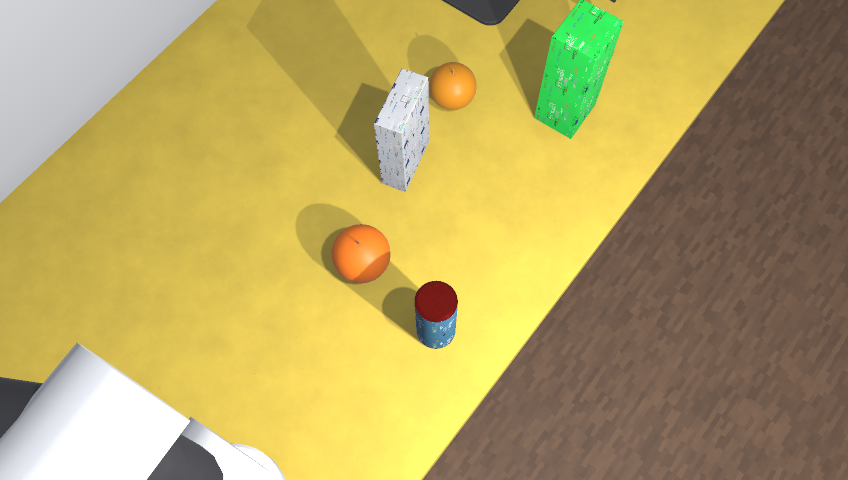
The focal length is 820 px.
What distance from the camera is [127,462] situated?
0.595m

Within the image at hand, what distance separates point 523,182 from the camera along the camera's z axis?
120.0 cm

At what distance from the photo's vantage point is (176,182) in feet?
3.960

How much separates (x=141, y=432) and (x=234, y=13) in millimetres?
888

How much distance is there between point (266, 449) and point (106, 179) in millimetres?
473

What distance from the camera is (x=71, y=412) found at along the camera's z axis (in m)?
0.583

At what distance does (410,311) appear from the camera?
3.699 feet

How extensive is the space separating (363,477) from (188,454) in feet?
1.156

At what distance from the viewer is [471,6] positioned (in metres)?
1.308

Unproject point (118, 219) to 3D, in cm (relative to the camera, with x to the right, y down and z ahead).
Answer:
(-44.2, -3.0, 118.5)

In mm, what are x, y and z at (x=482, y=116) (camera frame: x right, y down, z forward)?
(89, -188, 1243)

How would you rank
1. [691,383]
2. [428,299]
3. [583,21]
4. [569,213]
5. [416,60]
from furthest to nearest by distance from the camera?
[691,383] → [416,60] → [569,213] → [583,21] → [428,299]

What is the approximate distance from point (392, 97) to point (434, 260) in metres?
0.242

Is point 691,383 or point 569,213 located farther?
point 691,383

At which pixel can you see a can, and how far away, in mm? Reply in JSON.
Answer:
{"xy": [436, 314], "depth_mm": 986}

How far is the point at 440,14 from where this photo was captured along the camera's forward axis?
1.315m

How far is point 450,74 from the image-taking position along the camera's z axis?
3.919 feet

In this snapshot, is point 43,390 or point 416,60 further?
point 416,60
